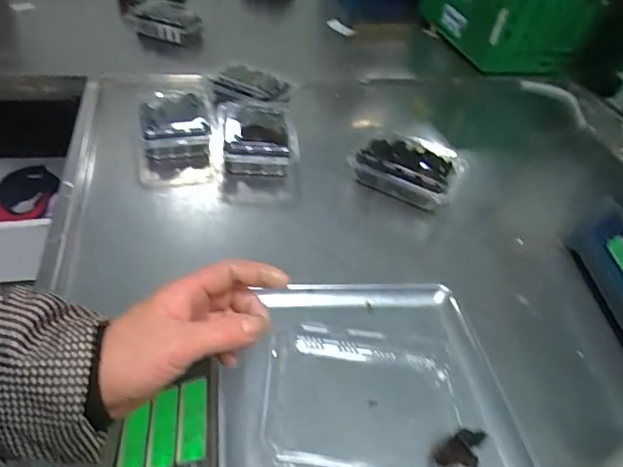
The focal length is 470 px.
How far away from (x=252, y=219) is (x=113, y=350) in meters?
0.519

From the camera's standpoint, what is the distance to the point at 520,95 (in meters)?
1.164

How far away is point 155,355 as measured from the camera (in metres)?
0.264

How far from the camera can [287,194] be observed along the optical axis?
2.606ft

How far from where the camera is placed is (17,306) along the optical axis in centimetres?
26.4

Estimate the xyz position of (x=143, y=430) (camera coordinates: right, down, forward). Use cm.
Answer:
(-15.5, 18.2, 42.0)

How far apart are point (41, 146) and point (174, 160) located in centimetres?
94.9

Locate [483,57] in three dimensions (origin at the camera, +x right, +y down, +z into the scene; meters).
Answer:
(0.448, -0.461, 1.264)

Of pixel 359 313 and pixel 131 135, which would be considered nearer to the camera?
pixel 359 313

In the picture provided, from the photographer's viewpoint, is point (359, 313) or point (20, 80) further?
point (20, 80)

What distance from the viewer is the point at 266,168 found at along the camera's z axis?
801mm

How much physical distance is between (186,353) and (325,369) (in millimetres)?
182

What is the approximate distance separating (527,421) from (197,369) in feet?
1.179

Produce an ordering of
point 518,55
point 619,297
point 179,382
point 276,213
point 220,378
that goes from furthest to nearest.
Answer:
point 518,55 → point 276,213 → point 619,297 → point 179,382 → point 220,378

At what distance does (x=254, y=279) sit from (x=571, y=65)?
1.213 meters

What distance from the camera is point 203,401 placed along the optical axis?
41.6cm

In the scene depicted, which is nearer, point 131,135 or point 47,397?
point 47,397

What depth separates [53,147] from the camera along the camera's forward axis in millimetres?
1495

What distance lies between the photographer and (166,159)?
0.831 m

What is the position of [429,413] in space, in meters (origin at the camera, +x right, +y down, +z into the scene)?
(0.099, 0.153, 0.406)

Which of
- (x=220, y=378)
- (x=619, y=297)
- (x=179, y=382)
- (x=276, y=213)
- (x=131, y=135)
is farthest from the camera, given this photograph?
(x=131, y=135)

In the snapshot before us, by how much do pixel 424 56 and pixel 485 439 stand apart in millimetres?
1278

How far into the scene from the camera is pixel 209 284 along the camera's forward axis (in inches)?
12.36
